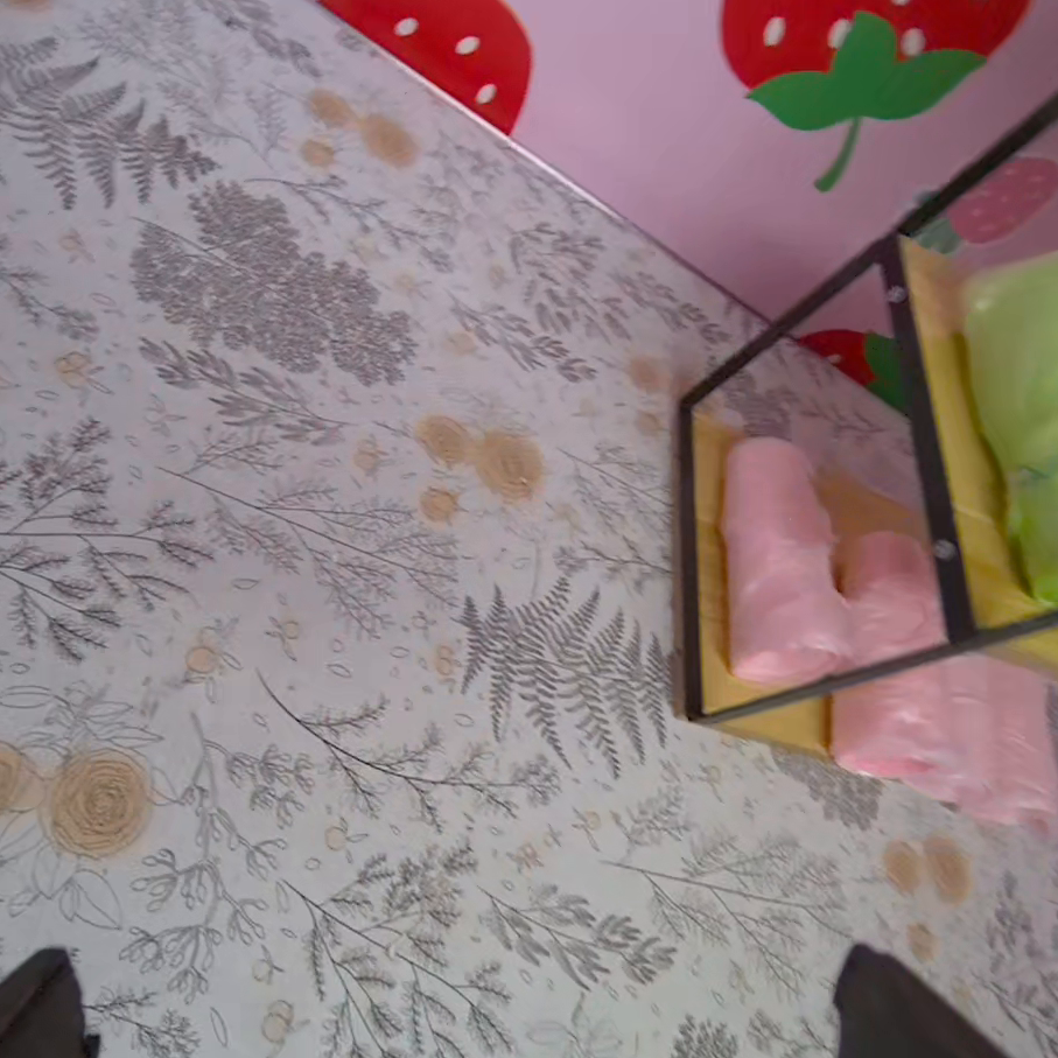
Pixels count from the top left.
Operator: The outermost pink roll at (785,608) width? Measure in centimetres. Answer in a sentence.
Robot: The estimated width of the outermost pink roll at (785,608) is 5.6 centimetres.
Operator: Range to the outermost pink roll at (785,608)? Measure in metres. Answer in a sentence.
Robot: Measured from the camera, the outermost pink roll at (785,608) is 0.426 metres away.
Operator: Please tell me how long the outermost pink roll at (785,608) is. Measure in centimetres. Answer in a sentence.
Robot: Judging from the image, the outermost pink roll at (785,608) is about 13.9 centimetres long.
